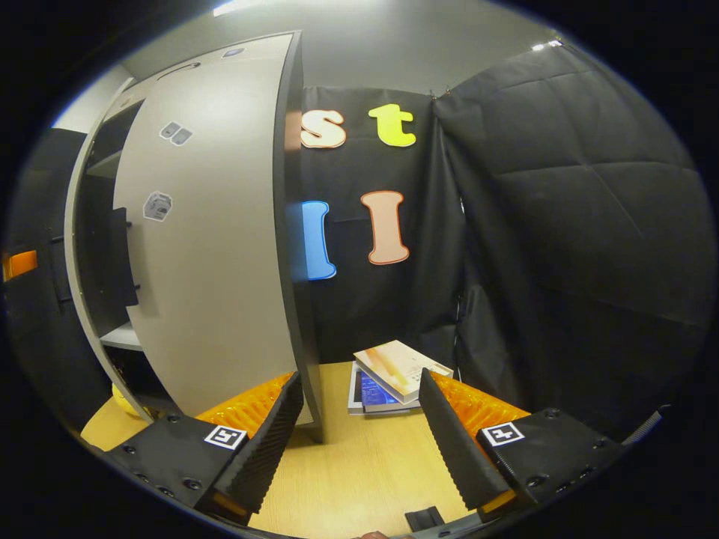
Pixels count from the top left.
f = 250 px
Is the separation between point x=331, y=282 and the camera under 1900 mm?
yes

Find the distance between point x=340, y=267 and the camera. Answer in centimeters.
79.8 cm

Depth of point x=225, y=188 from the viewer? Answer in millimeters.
257 mm

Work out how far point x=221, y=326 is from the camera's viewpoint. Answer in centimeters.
28.4 cm

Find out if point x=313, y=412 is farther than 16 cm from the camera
yes

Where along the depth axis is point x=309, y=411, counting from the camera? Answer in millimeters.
358 mm

